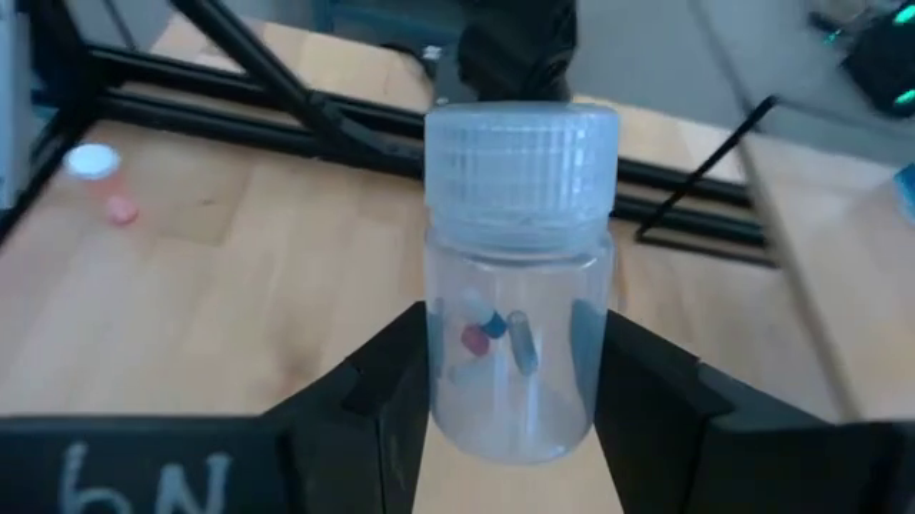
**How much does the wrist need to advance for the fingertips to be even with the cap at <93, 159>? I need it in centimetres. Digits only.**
21.6

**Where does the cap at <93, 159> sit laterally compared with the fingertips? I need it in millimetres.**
259 left

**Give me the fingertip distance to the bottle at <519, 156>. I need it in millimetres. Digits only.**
52

